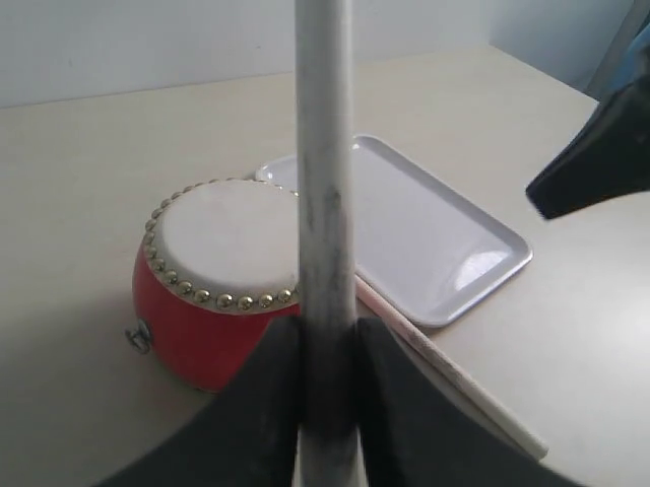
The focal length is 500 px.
By my estimate, the red drum near (194, 336) is 28.3cm from the camera.
As the crow flies, the red drum near (194, 336) to the point at (643, 371) is 37.7cm.
Depth-wise, the point at (379, 99) exceeds the point at (643, 371) by 31.7cm.
The point at (73, 390) lies at a distance from the point at (300, 326) of about 28.7cm.
A string stretched from the point at (273, 95) to the point at (379, 99) would measure 15.9cm.
